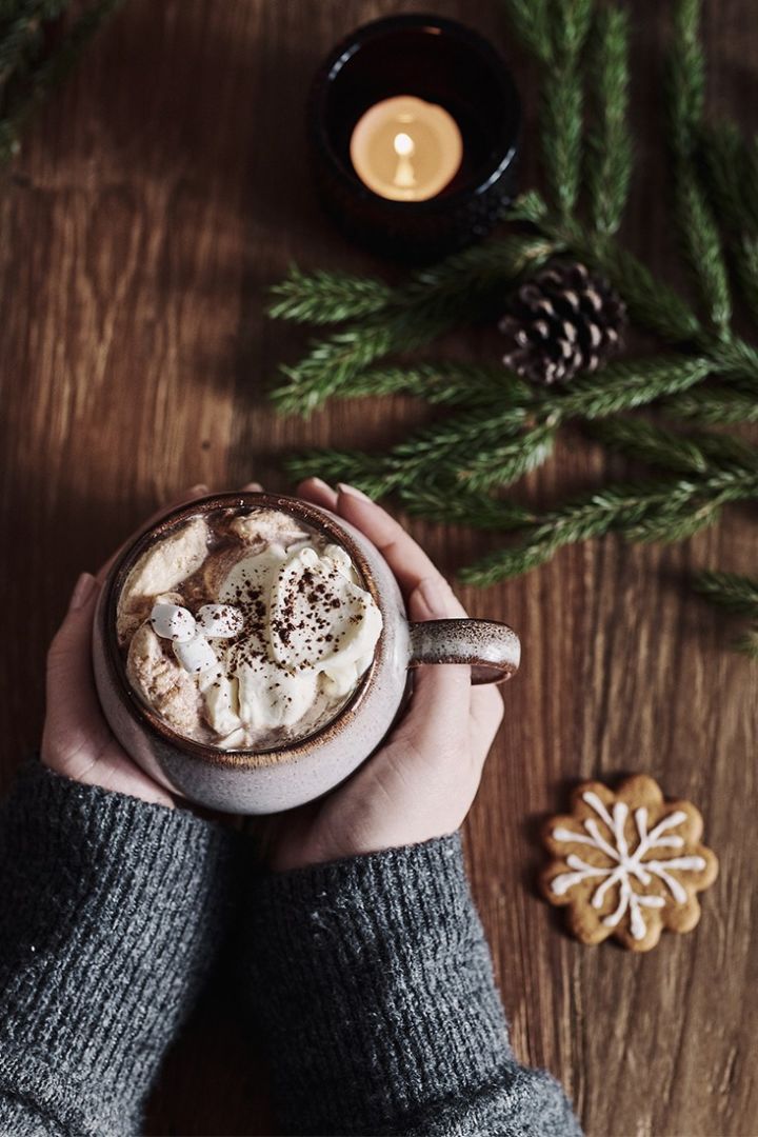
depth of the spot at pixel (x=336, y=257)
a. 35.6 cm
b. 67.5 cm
b. 67.5 cm
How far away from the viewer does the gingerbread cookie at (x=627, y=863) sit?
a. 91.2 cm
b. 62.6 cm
b. 62.6 cm
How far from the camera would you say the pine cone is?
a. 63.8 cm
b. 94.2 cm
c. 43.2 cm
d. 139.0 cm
a. 63.8 cm
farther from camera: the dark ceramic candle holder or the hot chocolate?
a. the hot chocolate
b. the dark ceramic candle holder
b. the dark ceramic candle holder
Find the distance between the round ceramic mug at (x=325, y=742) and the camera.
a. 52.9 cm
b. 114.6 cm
a. 52.9 cm
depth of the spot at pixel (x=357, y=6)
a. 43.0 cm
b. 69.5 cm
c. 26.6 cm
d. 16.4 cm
b. 69.5 cm
